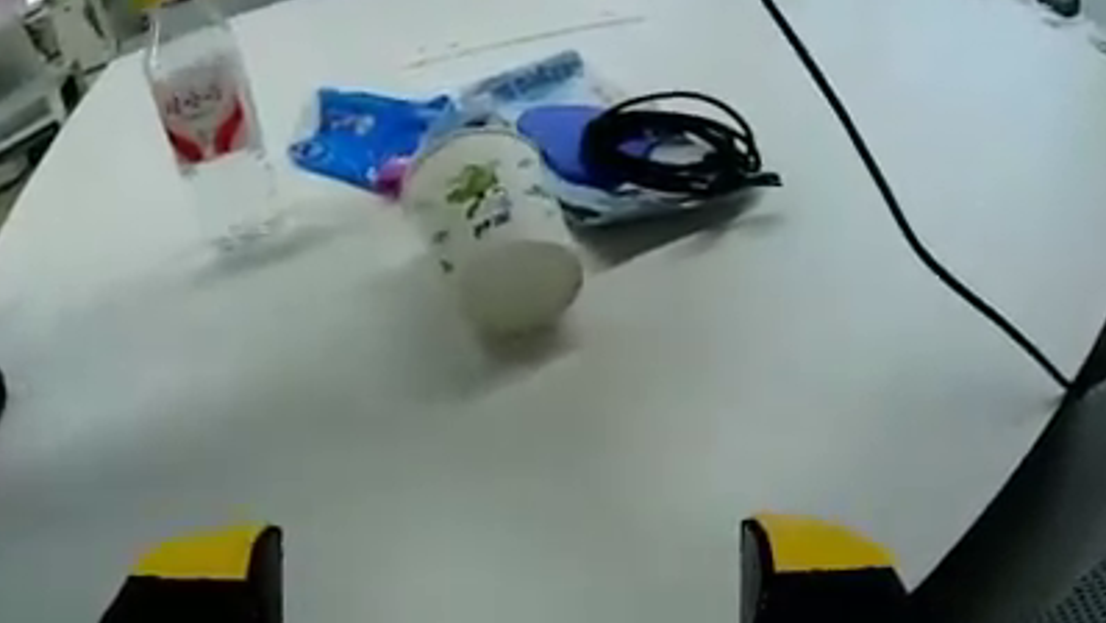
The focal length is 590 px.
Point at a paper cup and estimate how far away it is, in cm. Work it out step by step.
Position in the image: (479, 204)
Endpoints: (440, 264), (551, 200)
Size in the image = √((551 − 440)² + (264 − 200)²) = 128 px
Actual size ≈ 5.4 cm
Distance from the camera = focal length × actual size ÷ size in the image = 590 × 5.4 ÷ 128 = 24.9 cm
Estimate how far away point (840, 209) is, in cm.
31.5
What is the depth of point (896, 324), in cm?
24.0
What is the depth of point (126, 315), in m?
0.296
